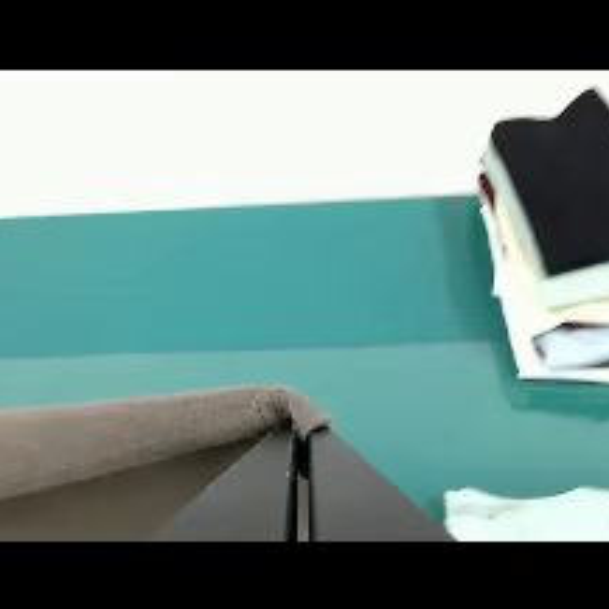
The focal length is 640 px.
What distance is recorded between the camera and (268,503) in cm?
11.7

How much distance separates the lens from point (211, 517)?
10.9 centimetres

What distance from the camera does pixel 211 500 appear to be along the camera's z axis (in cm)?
11.6

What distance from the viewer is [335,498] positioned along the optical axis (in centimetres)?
11.8

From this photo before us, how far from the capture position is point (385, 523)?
106 millimetres

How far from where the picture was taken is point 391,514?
4.33 inches

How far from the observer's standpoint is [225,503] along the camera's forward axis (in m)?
0.114

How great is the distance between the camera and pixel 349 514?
0.361 ft
